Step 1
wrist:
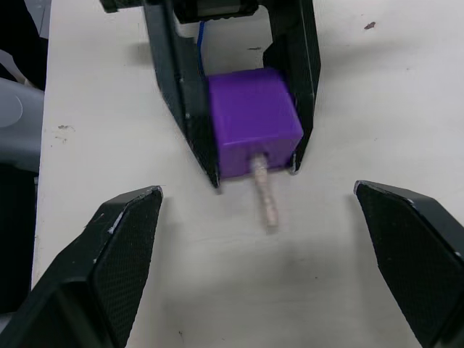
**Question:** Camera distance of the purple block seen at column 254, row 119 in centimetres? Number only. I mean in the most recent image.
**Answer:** 9.7

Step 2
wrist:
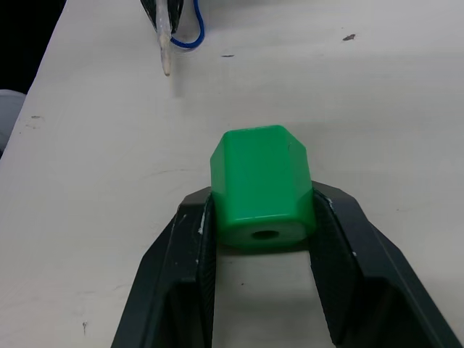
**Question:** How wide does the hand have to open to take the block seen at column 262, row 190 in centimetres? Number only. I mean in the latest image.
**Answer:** 2.9

